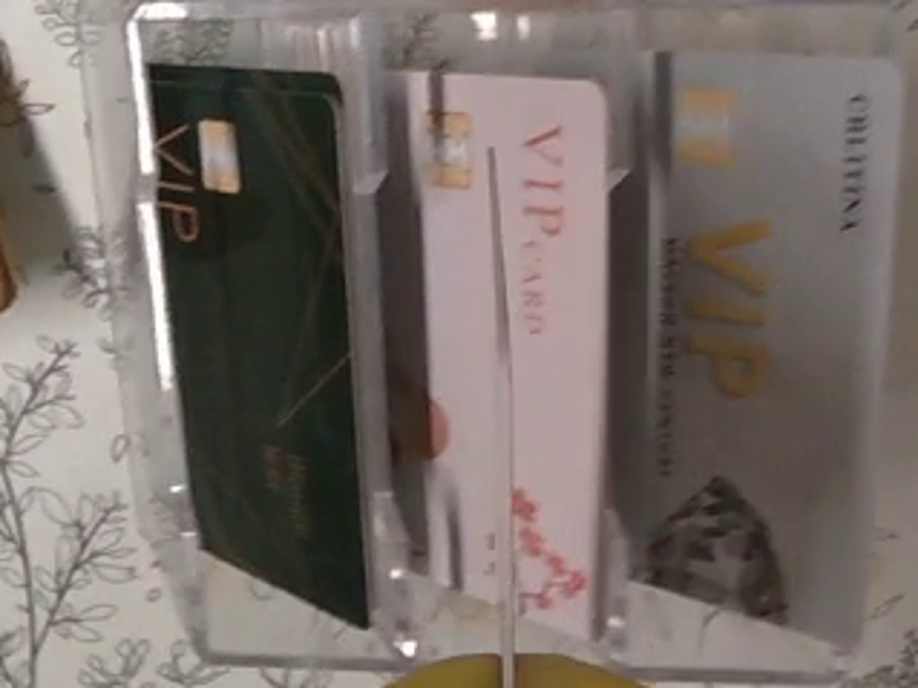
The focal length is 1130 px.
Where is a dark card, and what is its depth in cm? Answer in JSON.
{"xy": [248, 139], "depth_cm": 17.0}
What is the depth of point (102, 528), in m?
0.220
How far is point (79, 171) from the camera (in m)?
0.201
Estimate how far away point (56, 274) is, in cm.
20.6
